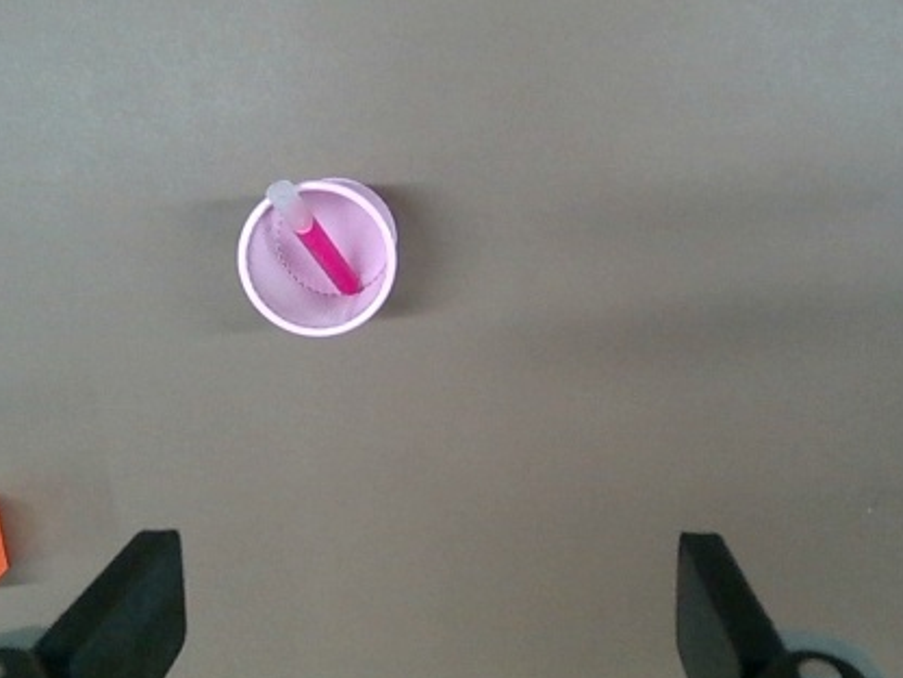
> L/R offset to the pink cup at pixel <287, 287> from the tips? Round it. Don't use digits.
Left: twelve centimetres
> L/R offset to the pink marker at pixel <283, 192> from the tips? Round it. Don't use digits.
Left: ten centimetres
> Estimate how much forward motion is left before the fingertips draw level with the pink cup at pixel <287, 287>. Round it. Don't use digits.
Thirty-nine centimetres
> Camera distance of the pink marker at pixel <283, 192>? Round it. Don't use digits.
Forty-six centimetres
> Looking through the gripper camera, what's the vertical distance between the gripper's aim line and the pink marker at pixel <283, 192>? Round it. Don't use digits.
Up: eight centimetres
